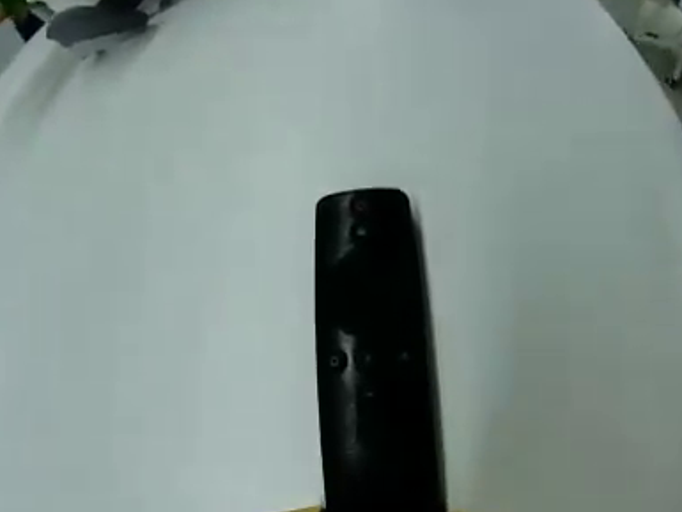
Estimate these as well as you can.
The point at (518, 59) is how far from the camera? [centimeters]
About 19.5 cm.
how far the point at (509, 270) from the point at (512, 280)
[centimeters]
They're about 0.5 cm apart.
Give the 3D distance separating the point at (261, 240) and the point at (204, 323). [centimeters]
Roughly 4.3 cm in a straight line.
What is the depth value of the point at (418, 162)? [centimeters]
Its depth is about 16.7 cm.
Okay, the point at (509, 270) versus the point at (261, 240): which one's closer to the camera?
It looks like the point at (509, 270) is nearer.
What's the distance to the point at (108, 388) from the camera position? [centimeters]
The depth is 14.6 cm.
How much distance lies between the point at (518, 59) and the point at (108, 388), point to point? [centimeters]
Looks like 29.0 cm.
